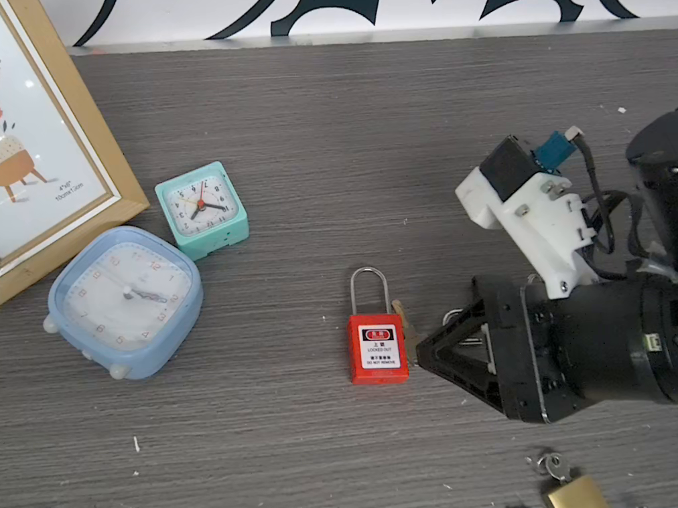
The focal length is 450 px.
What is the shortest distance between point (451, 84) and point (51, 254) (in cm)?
41.1

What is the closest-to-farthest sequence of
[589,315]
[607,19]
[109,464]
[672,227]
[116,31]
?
[672,227] → [589,315] → [109,464] → [116,31] → [607,19]

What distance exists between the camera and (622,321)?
23.2cm

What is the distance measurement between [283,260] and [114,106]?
0.764 feet

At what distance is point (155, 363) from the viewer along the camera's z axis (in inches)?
11.58

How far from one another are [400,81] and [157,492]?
41.9 cm

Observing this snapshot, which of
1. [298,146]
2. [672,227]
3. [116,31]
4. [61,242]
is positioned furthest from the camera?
[116,31]

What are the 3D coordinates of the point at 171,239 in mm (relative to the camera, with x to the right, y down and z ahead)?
(-143, -12, 366)

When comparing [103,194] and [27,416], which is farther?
[103,194]

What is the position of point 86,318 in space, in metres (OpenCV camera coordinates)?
(-0.174, 0.042, 0.286)

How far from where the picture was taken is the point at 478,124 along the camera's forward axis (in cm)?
47.3

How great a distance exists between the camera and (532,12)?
1.886 ft

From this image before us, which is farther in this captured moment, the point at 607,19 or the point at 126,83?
the point at 607,19

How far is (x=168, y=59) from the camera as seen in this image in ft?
1.524

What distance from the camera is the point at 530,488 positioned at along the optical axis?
32.1 cm

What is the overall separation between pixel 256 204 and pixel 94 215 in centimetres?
13.5

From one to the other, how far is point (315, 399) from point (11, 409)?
22.1 cm

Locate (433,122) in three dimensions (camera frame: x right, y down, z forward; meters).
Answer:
(0.088, -0.119, 0.467)

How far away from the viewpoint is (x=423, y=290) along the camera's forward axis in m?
0.379

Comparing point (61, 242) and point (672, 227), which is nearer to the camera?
point (672, 227)

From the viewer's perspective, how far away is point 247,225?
1.262 feet

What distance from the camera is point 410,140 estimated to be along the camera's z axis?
1.484 ft

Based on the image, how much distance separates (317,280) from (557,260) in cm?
17.2
